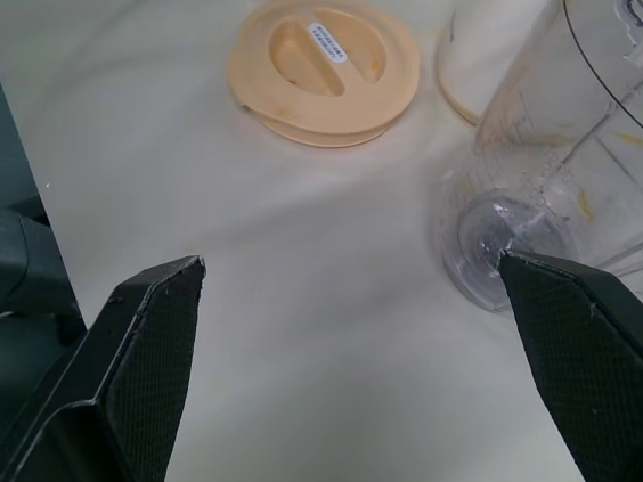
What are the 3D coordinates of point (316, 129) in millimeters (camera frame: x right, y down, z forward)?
(-3, -70, 284)

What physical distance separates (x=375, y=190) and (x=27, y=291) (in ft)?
1.138

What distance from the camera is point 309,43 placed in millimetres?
300

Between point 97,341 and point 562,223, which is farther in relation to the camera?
point 562,223

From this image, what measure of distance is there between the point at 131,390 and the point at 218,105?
0.263 m

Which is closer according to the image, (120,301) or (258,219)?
(120,301)

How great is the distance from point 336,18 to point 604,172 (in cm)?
23.5

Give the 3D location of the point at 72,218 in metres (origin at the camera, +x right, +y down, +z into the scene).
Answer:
(-0.144, -0.013, 0.255)

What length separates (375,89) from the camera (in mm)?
296

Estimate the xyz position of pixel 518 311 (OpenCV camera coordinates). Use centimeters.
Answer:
(4.1, 1.5, 9.6)

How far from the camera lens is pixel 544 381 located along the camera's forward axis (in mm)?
85

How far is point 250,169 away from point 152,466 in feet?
0.744

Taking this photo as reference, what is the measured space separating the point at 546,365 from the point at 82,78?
32.0cm

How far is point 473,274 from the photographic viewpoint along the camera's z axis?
0.865 ft

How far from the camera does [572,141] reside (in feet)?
0.497

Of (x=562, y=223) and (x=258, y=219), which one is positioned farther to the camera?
(x=258, y=219)

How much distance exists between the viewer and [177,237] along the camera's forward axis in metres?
0.255

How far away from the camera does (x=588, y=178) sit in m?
0.154

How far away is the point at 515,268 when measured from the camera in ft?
0.316

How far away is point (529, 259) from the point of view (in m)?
0.093

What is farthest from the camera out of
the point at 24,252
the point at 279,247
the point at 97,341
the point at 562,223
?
the point at 24,252

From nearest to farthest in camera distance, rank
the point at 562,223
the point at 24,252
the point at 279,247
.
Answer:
the point at 562,223, the point at 279,247, the point at 24,252

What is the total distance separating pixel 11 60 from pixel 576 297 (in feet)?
1.177
